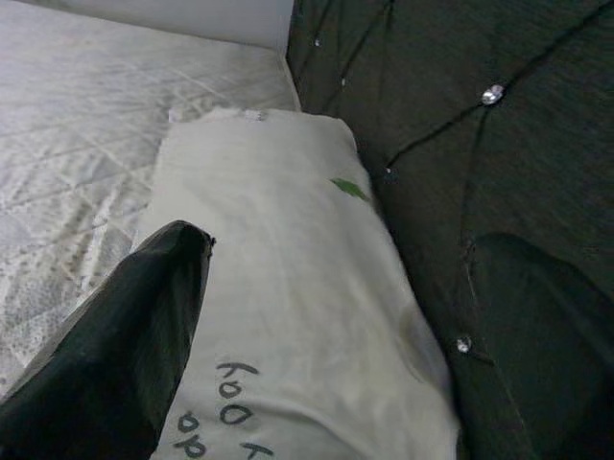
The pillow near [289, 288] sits 359 mm from the camera.
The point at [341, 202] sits 463 mm from the camera.
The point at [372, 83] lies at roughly 592 mm from the camera.
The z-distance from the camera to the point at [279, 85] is 1132 mm.
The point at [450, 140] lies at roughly 391 mm from the camera.
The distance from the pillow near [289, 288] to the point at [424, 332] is 133 mm.
